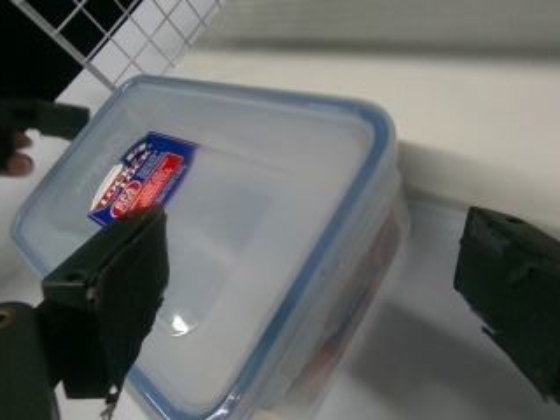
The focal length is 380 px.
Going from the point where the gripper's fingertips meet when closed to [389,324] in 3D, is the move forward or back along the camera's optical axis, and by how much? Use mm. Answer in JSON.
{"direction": "forward", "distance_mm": 47}

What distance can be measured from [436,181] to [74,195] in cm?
17.8

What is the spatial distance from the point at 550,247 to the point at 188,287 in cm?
10.3

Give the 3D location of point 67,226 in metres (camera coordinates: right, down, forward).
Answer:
(-0.104, 0.008, 0.185)

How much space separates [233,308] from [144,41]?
0.415m

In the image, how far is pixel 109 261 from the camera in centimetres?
7.0

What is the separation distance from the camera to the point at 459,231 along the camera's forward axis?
165 mm

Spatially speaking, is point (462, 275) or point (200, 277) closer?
point (462, 275)

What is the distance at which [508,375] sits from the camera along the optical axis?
13.3cm

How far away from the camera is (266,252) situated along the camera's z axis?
123mm

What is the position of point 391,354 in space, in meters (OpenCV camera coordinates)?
(0.045, 0.058, 0.153)

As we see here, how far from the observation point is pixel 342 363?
160mm

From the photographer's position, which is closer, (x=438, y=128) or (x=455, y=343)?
(x=455, y=343)

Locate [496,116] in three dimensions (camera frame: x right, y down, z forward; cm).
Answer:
(9.7, -4.2, 17.1)

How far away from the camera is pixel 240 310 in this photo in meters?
0.116

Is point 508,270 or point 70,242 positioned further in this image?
point 70,242

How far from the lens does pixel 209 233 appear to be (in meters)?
0.139

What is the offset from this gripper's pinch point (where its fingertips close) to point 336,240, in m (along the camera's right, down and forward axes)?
(0.010, 0.003, 0.003)

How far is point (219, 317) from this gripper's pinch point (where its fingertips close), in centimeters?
3.8

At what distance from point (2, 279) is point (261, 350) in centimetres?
31.6

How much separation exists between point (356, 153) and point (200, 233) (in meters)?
0.063

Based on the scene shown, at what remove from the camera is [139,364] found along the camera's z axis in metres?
0.123

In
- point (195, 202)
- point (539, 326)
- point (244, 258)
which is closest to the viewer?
point (539, 326)

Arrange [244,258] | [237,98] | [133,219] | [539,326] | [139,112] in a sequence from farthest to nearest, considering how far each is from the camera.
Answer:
1. [139,112]
2. [237,98]
3. [244,258]
4. [133,219]
5. [539,326]

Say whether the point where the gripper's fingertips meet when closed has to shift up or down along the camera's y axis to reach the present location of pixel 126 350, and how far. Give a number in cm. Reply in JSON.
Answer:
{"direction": "down", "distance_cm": 2.1}

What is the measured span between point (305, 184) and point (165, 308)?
0.212ft

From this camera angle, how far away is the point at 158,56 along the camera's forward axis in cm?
39.2
